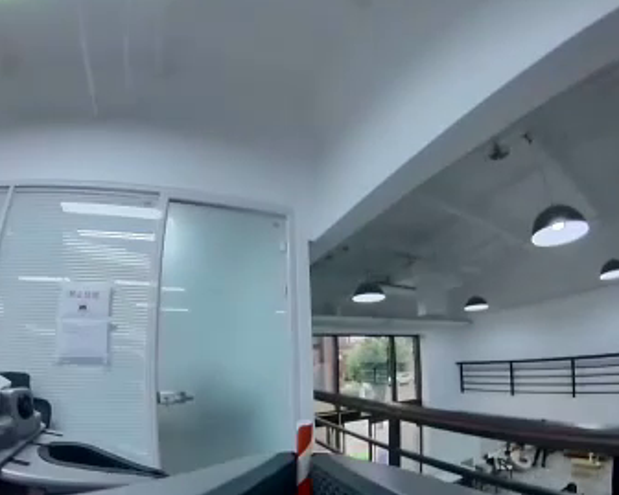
[request] Depth check: is pixel (x=135, y=402) in front of pixel (x=378, y=92) from the camera's point of view?
[reply] yes
[request] Estimate the distance that separates pixel (x=378, y=92) and pixel (x=135, y=402). I need it in centimetres.
[reply] 238 cm
[request] Can you tell how far pixel (x=81, y=155) is from the camera? I need it in centimetres.
[reply] 172 cm
[request] Compute the depth of pixel (x=220, y=337) in camera coordinates. I need it in centimetres.
[reply] 171 cm
